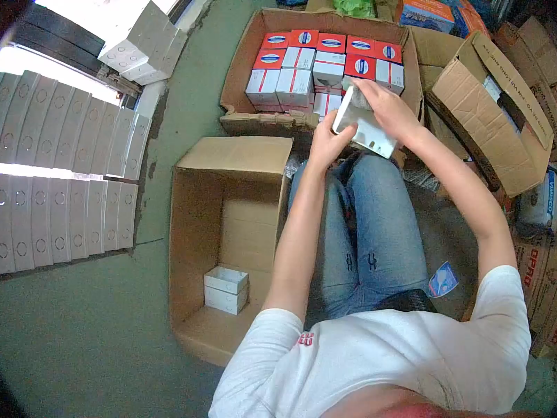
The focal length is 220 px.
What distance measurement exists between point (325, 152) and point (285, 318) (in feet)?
0.948

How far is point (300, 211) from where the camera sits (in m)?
0.380

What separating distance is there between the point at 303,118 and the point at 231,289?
1.944ft

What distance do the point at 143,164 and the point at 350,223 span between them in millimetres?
480

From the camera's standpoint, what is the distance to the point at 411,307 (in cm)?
37.0

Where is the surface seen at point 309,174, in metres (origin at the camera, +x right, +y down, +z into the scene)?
(0.057, -0.064, 0.389)

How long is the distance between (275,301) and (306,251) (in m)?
0.104

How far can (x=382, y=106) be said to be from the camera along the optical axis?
29.6 centimetres

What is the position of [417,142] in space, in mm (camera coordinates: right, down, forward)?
(227, -111, 286)

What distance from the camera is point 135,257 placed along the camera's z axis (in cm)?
39.2

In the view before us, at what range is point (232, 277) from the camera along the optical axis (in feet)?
2.411

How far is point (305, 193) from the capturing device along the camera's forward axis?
386 mm

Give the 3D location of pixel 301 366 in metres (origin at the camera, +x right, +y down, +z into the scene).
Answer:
(0.026, 0.188, 0.205)

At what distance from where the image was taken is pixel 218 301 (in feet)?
2.260

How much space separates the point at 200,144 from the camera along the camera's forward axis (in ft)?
1.803

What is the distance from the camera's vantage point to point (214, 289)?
68.8 cm

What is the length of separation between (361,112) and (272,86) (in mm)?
472
